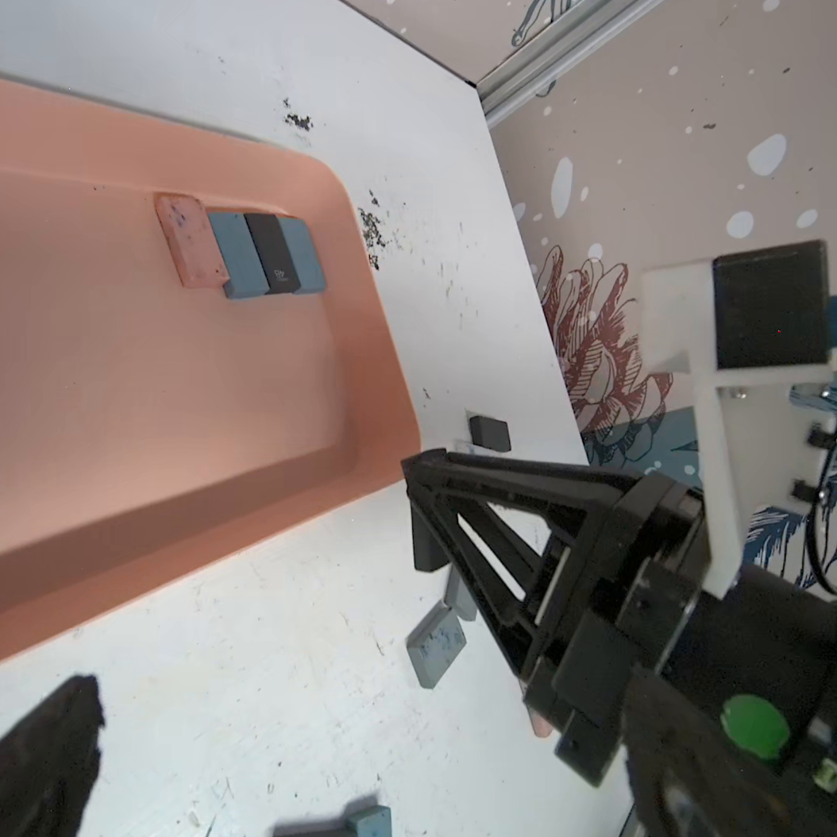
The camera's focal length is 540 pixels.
To get the pink speckled eraser located at (183, 218) farther from the gripper, should someone slide it right or left in the camera image?
A. right
B. left
B.
Which edge of the photo, left or right, is the pink speckled eraser located at (183, 218) nearer to?
A. left
B. right
A.
After turning this image a quarter turn clockwise, is the blue eraser located at (247, 284) below or above the black eraser located at (491, 433)?
A. above
B. below
A.
After a left-right flip of the image, is the blue eraser located at (247, 284) to the right or left of the black eraser located at (491, 433)?
A. left
B. right
B.
Would an on-camera flash light the black eraser located at (491, 433) less strongly than the pink speckled eraser located at (183, 218)?
A. yes
B. no
A.
